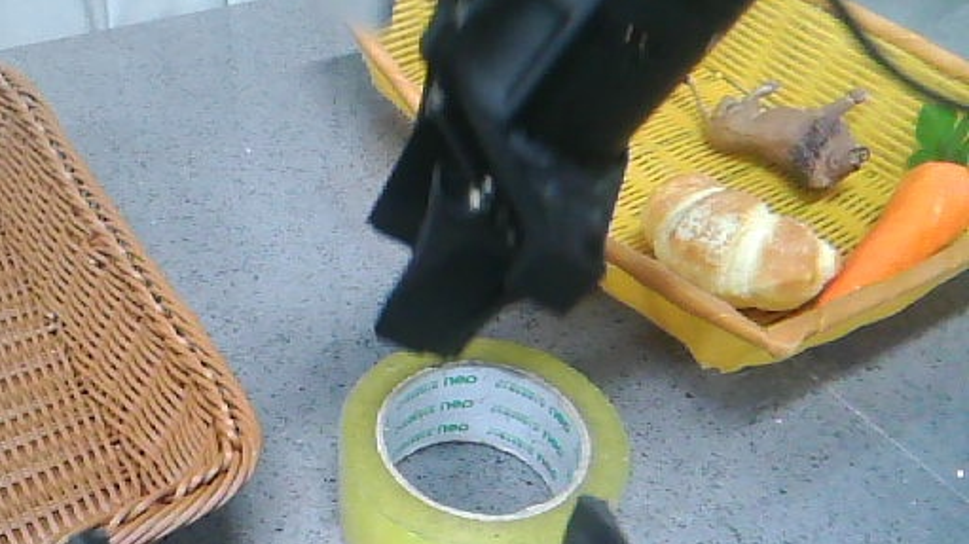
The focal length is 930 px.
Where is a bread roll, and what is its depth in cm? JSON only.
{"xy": [713, 234], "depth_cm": 43.3}
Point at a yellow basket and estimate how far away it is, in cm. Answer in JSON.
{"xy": [789, 40], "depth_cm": 60.0}
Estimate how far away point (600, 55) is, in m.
0.249
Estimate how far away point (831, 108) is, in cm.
54.3
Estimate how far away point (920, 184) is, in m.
0.481
